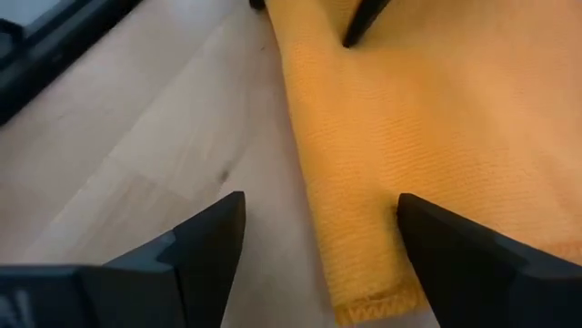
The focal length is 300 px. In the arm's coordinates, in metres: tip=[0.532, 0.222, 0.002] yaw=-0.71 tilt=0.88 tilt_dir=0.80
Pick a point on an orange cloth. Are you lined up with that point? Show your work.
Orange cloth: pixel (435, 112)
Where the gripper would land, going straight down: (320, 215)
Offset right in the picture: about 0.050 m
Offset up in the picture: about 0.046 m
Picture right, in the arm's axes = (cos(yaw), sin(yaw)) = (cos(-0.71), sin(-0.71)) = (0.758, -0.652)
Picture up, in the arm's axes = (-sin(yaw), cos(yaw)) = (0.652, 0.758)
Move = offset right * picture right + offset up * picture up = 0.050 * (0.758, -0.652) + 0.046 * (0.652, 0.758) = (0.068, 0.002) m
Goal = tip + move = (0.532, 0.222) + (0.068, 0.002) = (0.600, 0.224) m
Distance to move = sqrt(0.068^2 + 0.002^2) = 0.068 m
Lined up (within 0.02 m)? 0.068 >= 0.02, so no
